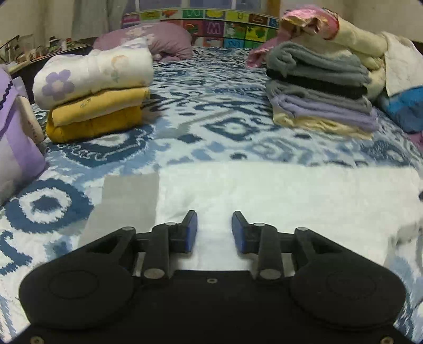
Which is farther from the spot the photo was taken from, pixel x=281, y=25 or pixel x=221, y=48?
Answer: pixel x=221, y=48
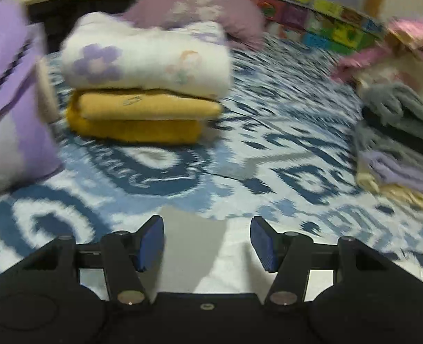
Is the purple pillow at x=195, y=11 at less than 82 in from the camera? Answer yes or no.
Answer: yes
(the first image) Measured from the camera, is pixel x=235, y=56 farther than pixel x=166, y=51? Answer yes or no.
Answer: yes
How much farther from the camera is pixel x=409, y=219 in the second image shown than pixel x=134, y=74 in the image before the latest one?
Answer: 2.0 in
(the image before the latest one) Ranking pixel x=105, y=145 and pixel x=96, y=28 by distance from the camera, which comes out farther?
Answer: pixel x=96, y=28
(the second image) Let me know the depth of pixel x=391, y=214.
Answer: 11.7 in
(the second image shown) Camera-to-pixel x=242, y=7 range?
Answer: 39.8 in
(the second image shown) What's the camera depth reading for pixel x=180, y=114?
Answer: 11.2 in
